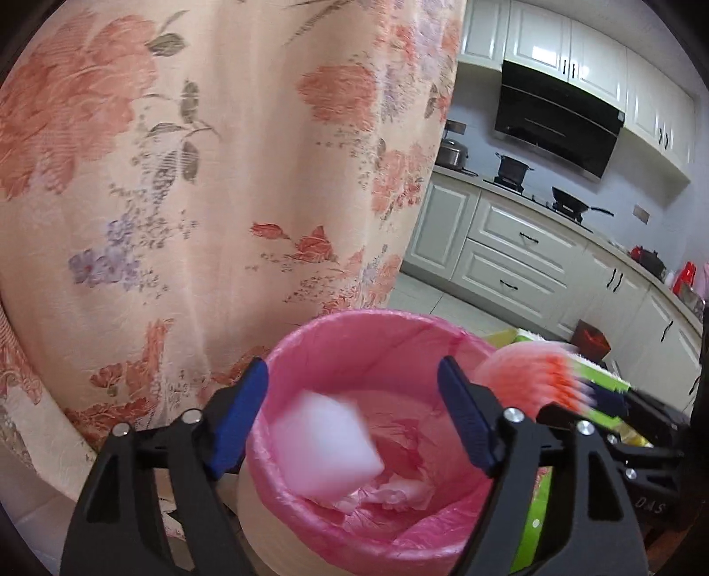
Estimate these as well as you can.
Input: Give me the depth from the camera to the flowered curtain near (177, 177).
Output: 14.3 cm
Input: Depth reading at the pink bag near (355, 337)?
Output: 28.1 cm
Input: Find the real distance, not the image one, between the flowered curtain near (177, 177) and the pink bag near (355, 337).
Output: 21.9 cm
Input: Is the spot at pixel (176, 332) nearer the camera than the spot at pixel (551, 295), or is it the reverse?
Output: the spot at pixel (176, 332)
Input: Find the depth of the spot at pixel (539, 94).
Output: 110.8 cm
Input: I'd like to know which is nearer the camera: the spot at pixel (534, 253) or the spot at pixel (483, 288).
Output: the spot at pixel (534, 253)
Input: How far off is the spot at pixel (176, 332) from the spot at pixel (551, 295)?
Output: 181.5 cm
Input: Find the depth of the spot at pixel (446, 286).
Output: 177.7 cm
